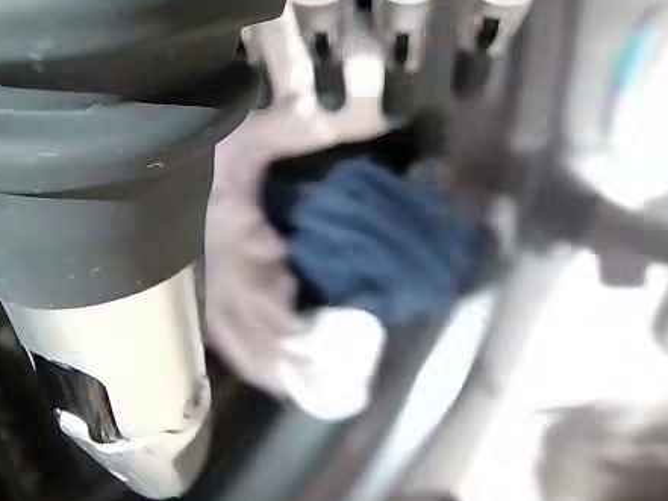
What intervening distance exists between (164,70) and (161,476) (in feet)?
0.264

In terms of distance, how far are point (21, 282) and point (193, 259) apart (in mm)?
24

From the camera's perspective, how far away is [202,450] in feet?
0.334

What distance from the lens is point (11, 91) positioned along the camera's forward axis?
0.051 meters

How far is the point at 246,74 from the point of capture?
6.4 cm

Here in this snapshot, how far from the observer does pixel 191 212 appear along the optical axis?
7.3 cm

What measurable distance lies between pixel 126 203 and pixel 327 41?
108 mm

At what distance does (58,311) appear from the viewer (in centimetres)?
7.2

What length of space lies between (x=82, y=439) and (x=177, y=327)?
0.028 meters

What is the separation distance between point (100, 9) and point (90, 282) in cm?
3.9

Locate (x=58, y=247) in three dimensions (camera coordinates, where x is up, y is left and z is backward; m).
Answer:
(0.000, 0.037, -0.065)

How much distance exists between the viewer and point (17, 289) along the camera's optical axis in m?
0.069

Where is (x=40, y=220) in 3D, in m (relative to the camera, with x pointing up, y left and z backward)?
(0.004, 0.038, -0.062)

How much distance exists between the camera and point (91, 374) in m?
0.080

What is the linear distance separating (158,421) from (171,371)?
1.1 cm

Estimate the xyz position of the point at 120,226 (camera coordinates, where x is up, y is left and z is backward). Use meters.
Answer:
(0.003, 0.029, -0.066)

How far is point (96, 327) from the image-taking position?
0.075 metres

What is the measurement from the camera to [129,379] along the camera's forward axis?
82mm
